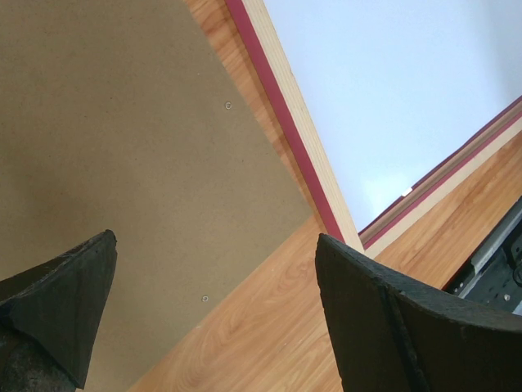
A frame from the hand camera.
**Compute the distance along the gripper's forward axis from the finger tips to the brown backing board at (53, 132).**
8.1 centimeters ahead.

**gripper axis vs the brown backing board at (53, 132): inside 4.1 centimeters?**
No

